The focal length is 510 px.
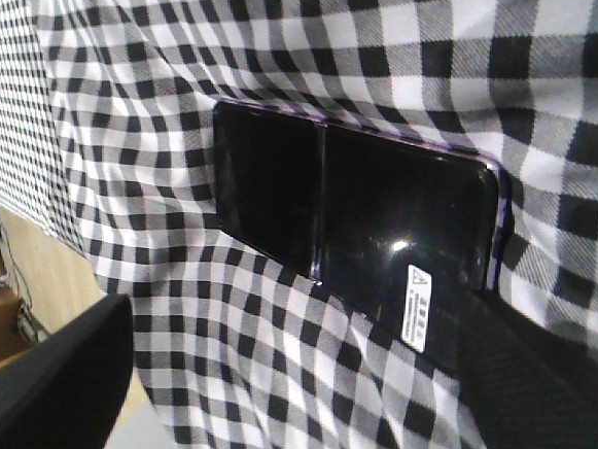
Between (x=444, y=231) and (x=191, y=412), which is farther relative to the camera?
(x=191, y=412)

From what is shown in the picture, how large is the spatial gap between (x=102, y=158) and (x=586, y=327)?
0.813 ft

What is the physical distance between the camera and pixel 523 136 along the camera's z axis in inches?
4.83

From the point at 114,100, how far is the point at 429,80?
206mm

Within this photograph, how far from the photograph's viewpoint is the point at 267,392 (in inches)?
9.45

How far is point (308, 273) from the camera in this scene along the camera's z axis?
225 millimetres

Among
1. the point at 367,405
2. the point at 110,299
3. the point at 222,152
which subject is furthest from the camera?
the point at 222,152

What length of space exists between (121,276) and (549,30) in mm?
255

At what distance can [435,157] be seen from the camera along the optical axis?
15.3cm

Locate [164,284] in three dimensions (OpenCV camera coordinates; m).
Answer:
(-0.077, 0.035, 0.294)

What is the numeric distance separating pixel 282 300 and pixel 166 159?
4.03 inches

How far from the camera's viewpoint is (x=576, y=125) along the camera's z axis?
0.111 metres

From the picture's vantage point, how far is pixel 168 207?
287 mm

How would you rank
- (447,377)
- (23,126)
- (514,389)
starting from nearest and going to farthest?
1. (514,389)
2. (447,377)
3. (23,126)

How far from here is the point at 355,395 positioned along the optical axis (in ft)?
0.666

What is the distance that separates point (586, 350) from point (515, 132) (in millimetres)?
56

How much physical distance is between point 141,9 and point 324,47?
0.121m

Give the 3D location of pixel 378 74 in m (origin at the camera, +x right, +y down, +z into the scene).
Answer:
(0.023, -0.043, 0.146)

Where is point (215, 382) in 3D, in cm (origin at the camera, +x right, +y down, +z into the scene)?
(-4.4, 8.3, 27.4)

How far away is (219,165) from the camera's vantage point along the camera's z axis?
261 mm

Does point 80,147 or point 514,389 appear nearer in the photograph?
point 514,389

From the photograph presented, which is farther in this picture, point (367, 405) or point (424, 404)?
point (367, 405)

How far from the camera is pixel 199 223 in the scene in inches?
11.37
